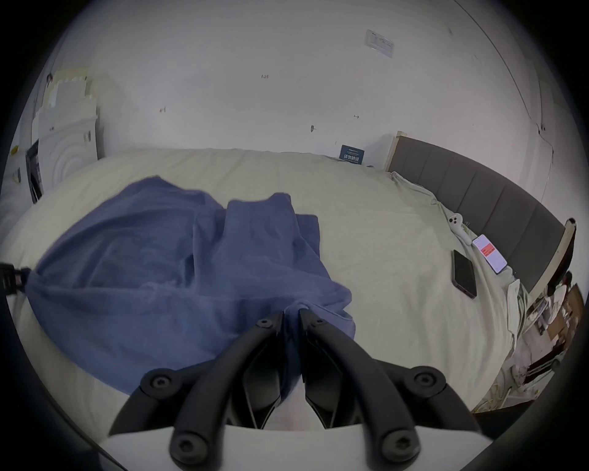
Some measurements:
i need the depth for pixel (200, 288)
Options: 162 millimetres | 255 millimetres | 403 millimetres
162 millimetres
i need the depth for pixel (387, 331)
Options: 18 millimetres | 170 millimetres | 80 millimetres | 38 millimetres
170 millimetres
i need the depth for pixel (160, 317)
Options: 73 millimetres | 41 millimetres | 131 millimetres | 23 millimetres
131 millimetres
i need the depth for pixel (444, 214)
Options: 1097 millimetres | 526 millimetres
526 millimetres
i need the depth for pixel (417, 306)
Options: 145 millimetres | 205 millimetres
205 millimetres
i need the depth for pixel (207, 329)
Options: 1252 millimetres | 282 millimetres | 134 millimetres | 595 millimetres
134 millimetres
